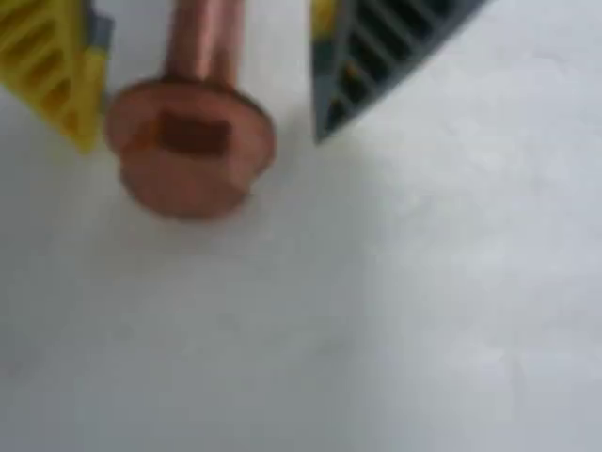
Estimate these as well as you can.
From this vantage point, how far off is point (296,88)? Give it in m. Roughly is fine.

0.12m

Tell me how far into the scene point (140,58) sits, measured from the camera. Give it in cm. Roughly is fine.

12cm

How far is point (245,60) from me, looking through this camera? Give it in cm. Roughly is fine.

12cm

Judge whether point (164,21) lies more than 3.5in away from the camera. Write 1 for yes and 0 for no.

1

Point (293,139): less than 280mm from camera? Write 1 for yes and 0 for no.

1

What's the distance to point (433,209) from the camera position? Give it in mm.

131mm

